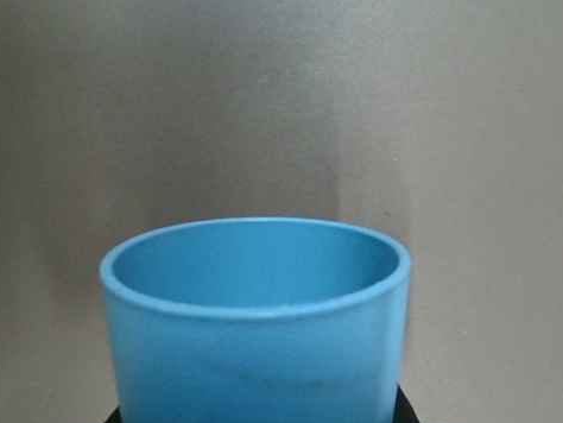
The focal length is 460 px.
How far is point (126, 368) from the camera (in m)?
0.097
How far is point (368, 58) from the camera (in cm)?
18.2
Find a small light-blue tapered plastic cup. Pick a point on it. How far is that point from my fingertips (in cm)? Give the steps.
Where the fingertips would meet: pixel (268, 396), depth: about 16.4 cm
Small light-blue tapered plastic cup: pixel (257, 327), depth: about 8.4 cm
Forward = object depth - fingertip depth = 8.4 - 16.4 = -8.0 cm
Right of the fingertips: about 0.3 cm
Down from the fingertips: about -4.2 cm
Total distance = sqrt(forward^2 + right^2 + down^2) = sqrt((-8.0)^2 + 0.3^2 + (-4.2)^2) = 9.0 cm
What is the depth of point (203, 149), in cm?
17.6
